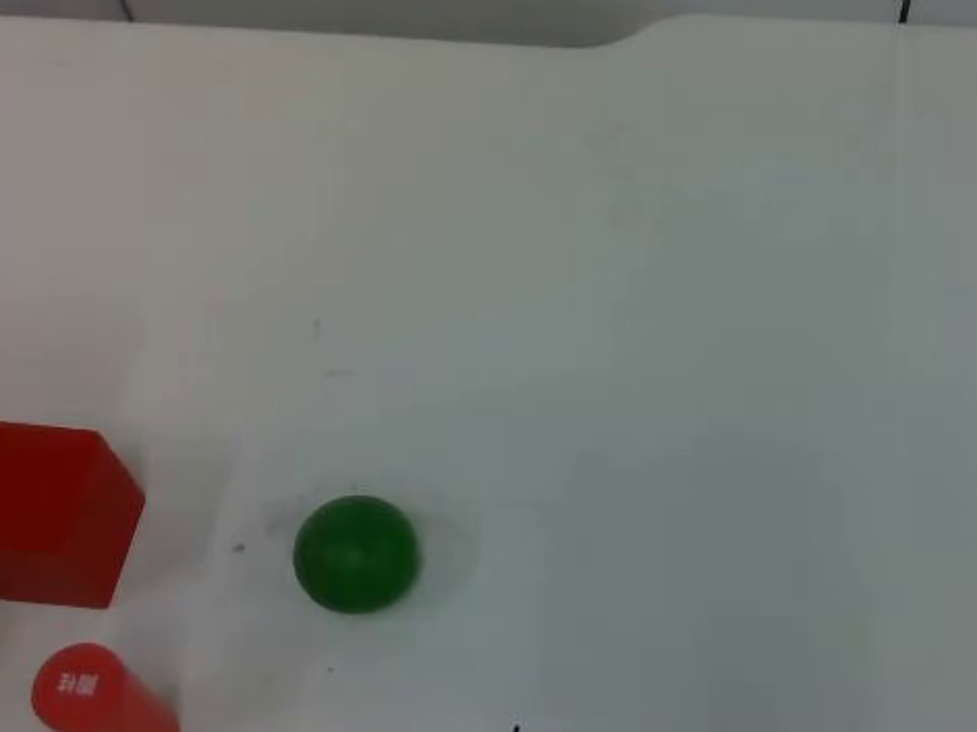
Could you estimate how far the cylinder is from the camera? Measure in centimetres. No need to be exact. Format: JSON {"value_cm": 39}
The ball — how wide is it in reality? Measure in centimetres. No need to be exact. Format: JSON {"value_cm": 4}
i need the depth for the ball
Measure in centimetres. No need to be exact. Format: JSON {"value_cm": 45}
